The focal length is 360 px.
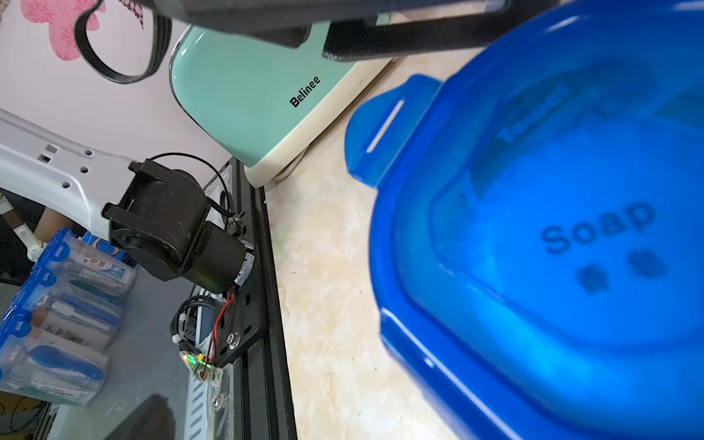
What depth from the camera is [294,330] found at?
316mm

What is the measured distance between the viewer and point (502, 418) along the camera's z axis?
0.229ft

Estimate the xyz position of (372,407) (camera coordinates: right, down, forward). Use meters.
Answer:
(0.012, 0.112, 0.234)

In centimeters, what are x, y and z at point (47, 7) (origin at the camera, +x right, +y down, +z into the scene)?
(-44.4, -28.9, 47.1)

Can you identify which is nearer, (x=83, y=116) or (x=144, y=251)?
(x=144, y=251)

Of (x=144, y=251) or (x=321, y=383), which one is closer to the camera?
(x=321, y=383)

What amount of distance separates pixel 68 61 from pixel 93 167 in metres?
0.355

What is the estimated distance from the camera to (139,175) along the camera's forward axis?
12.54 inches

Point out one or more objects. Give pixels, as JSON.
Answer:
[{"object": "lid", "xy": [622, 234]}]

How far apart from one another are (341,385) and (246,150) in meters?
0.304

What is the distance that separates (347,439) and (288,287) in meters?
0.152

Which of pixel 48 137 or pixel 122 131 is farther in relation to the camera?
pixel 122 131

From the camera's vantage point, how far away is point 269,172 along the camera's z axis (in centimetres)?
46.9

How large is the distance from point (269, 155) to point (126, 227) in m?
0.203

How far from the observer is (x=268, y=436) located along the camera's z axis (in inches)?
10.72

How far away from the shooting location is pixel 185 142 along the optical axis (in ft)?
2.067

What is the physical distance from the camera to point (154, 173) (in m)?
0.323

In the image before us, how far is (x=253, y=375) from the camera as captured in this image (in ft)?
1.042
